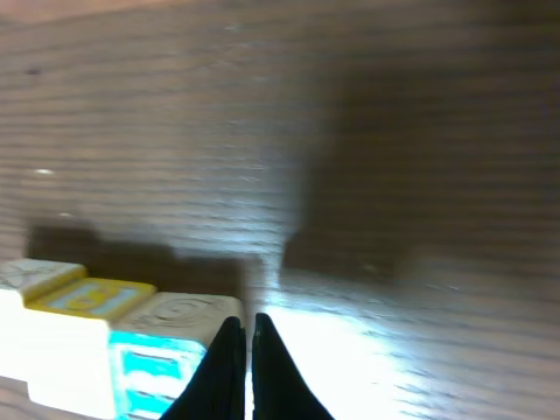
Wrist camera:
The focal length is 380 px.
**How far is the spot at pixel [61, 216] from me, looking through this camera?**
131 millimeters from the camera.

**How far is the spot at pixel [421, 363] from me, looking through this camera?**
112 millimeters from the camera.

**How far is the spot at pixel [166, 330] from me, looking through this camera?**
95 millimeters from the camera.

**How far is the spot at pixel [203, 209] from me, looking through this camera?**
119 millimeters from the camera.

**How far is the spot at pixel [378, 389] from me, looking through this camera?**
116 millimeters from the camera.

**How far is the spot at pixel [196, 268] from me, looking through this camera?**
123 millimeters from the camera.

